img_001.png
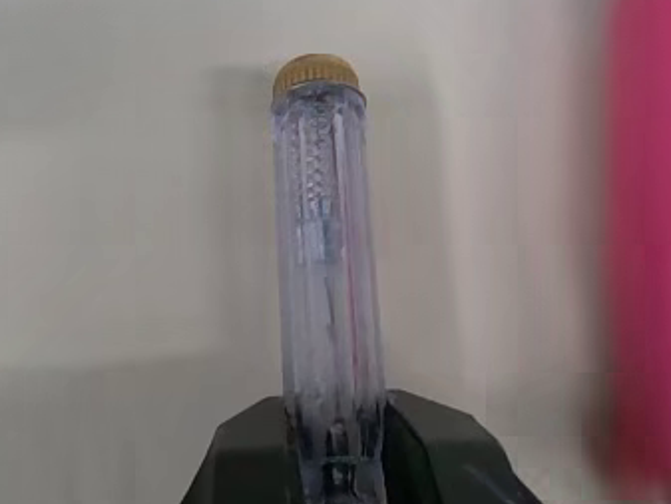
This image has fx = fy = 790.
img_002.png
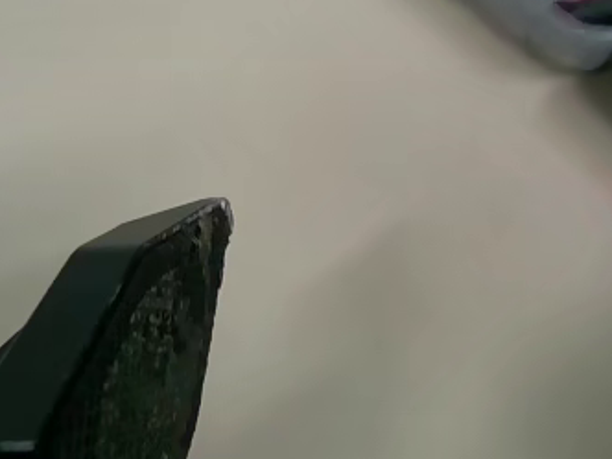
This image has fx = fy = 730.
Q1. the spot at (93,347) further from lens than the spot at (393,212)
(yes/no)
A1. No.

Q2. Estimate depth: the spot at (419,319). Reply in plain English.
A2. From the viewpoint of this photo, the spot at (419,319) is 0.167m away.

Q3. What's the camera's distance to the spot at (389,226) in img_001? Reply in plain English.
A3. Along the camera's viewing axis, the spot at (389,226) in img_001 is 0.112m out.

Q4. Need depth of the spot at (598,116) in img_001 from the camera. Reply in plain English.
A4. Measured from the camera, the spot at (598,116) in img_001 is 0.119m away.

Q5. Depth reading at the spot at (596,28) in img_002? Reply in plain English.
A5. The depth at the spot at (596,28) in img_002 is 0.217m.

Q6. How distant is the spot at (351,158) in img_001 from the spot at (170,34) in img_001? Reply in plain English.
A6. Going straight from the spot at (170,34) in img_001 to the spot at (351,158) in img_001 covers 0.036m.

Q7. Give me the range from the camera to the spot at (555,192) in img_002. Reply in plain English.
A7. Measured from the camera, the spot at (555,192) in img_002 is 0.190m away.

